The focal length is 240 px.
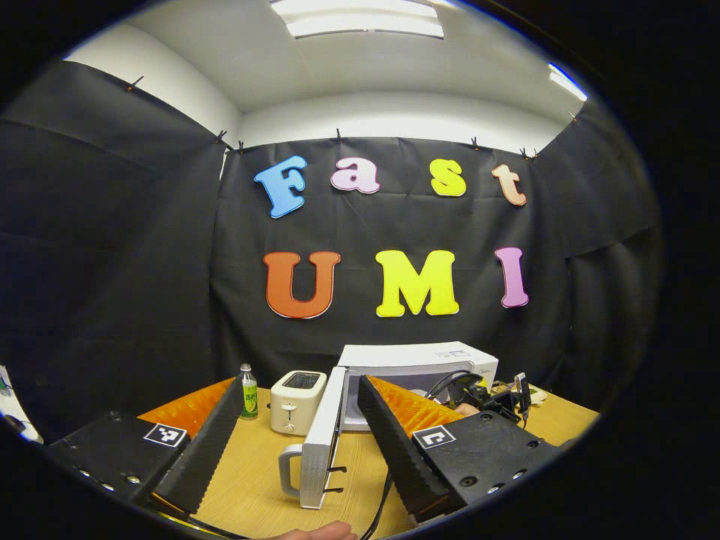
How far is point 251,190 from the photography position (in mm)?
956

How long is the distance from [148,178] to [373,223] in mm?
910

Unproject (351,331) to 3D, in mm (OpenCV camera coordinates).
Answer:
(-26, 255, 849)

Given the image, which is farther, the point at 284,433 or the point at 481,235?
the point at 481,235

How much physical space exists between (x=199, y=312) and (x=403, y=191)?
3.314 ft

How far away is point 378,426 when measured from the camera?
103 mm

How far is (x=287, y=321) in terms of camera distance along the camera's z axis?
847 millimetres

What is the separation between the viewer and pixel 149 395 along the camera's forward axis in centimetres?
46.4

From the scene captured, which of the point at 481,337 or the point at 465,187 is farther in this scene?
the point at 465,187

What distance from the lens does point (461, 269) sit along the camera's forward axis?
90.7 cm

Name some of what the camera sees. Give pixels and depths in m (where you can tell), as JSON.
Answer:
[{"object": "small green bottle", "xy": [246, 391]}, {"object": "white microwave", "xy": [424, 356], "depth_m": 0.562}, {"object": "white toaster", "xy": [298, 401], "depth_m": 0.445}]

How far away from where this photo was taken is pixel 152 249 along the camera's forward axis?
22.87 inches

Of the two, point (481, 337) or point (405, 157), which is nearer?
point (481, 337)

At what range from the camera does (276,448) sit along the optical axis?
37.3 cm

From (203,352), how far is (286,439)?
1.779 feet

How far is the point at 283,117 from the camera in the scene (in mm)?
1600

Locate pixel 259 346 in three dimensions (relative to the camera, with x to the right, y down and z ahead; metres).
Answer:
(-0.372, 0.336, 0.809)

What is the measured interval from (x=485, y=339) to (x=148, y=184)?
1439 millimetres
